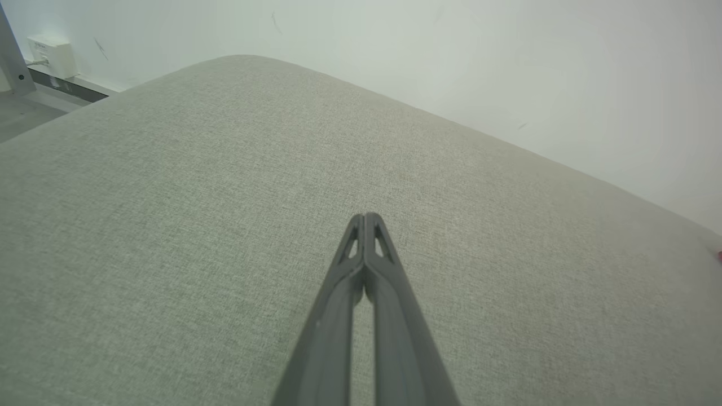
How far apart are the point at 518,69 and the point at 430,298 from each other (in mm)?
567

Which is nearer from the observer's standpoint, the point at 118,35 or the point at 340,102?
the point at 340,102

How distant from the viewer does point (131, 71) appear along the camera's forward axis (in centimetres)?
66.6

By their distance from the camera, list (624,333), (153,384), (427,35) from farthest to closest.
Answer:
(427,35)
(624,333)
(153,384)

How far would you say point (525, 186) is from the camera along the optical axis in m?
0.320

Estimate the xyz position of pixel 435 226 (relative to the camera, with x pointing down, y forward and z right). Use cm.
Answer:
(1.1, 22.8, 6.2)

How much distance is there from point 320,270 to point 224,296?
6.0cm

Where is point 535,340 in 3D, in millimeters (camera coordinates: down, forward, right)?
(89, 187, 122)

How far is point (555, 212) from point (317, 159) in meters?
0.263

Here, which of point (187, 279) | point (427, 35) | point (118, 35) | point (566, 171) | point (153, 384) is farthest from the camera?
point (118, 35)

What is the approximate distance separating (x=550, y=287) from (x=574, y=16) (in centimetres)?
54.4

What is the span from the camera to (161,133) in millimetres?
231

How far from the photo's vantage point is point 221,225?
0.185m

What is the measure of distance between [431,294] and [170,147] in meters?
0.239

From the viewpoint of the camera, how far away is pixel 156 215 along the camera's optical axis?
0.179 metres

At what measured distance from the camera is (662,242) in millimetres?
330

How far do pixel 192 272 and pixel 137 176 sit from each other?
96 mm

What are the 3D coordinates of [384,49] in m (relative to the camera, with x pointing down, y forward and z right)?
(-0.344, 0.561, 0.047)

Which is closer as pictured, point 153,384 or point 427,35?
point 153,384

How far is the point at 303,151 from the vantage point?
10.04 inches

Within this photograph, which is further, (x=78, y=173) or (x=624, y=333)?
(x=624, y=333)

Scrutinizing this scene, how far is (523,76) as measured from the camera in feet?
1.790

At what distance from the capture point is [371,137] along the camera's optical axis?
30.3cm
